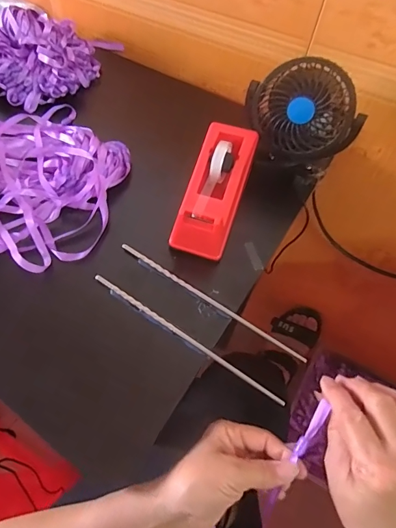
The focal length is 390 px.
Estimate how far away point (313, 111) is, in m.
0.43
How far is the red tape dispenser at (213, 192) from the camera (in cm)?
45.2
